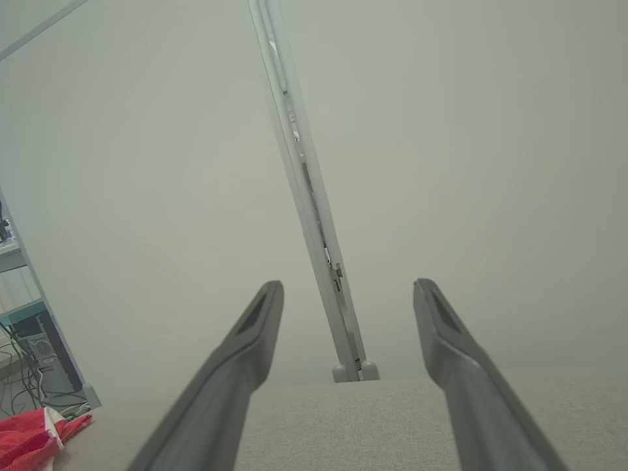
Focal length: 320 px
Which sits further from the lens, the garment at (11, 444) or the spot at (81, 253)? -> the spot at (81, 253)
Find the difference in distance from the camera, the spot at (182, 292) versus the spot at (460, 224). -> 288 mm
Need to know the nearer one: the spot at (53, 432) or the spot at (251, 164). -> the spot at (53, 432)
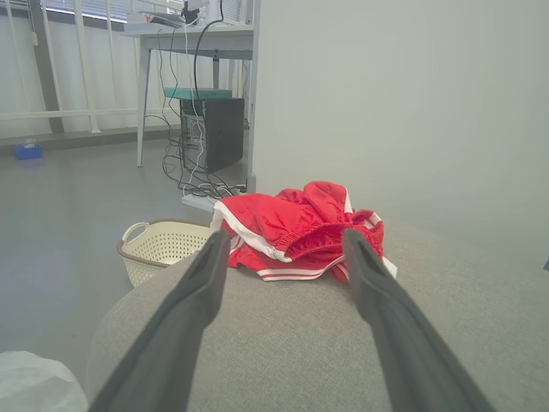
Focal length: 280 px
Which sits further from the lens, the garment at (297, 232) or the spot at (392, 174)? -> the spot at (392, 174)
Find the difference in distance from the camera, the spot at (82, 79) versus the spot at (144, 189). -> 593 mm
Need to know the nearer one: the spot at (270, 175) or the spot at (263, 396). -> the spot at (263, 396)
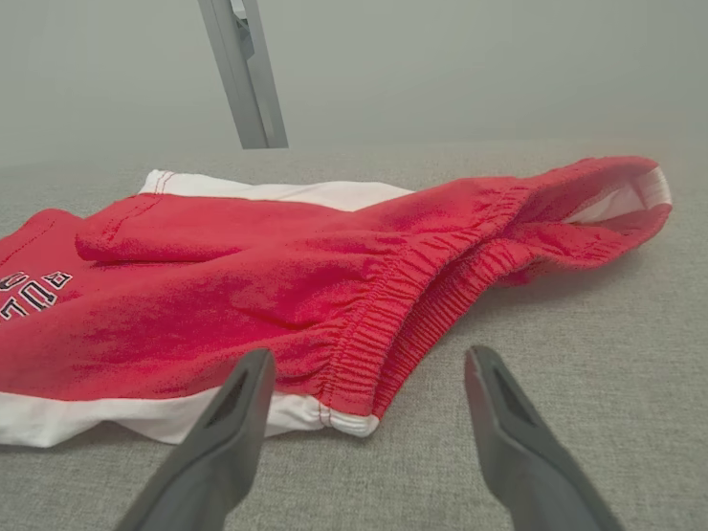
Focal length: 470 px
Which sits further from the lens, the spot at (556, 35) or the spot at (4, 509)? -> the spot at (556, 35)
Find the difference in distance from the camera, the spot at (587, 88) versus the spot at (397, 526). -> 444 mm
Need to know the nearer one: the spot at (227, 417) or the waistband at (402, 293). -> the spot at (227, 417)
